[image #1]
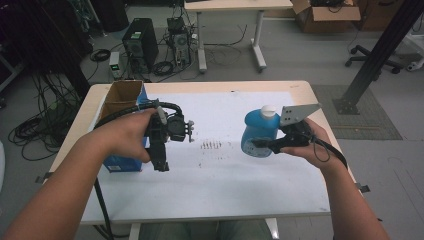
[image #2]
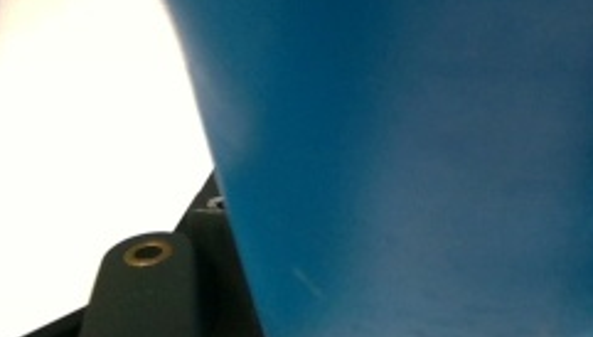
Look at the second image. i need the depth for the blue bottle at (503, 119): 4.1 centimetres
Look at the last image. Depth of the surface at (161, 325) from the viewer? 6.6 centimetres
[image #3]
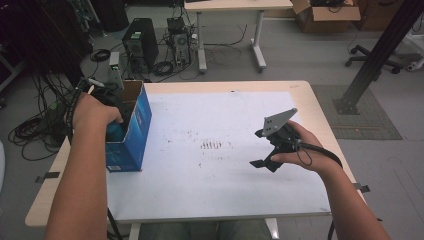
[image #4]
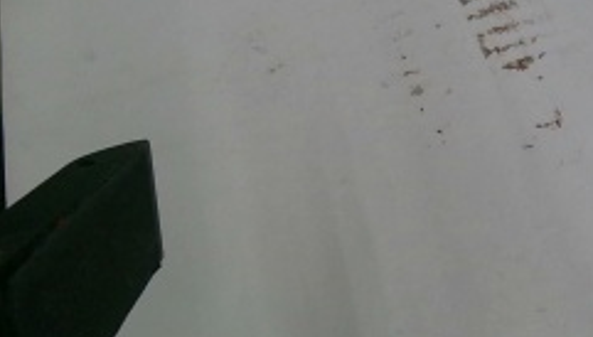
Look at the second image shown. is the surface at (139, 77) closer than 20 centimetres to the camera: No
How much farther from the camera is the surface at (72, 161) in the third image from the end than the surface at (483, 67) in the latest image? 5.8 centimetres
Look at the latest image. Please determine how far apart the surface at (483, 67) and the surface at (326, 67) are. 7.7 centimetres
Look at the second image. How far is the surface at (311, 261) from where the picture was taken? 6.1 centimetres
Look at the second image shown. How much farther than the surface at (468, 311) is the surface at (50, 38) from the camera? 30.7 centimetres
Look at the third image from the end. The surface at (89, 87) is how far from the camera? 34.0 centimetres
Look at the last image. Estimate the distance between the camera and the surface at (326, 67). 25.4 centimetres
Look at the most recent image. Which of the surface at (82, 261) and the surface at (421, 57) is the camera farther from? The surface at (421, 57)
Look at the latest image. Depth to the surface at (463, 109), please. 24.3 centimetres
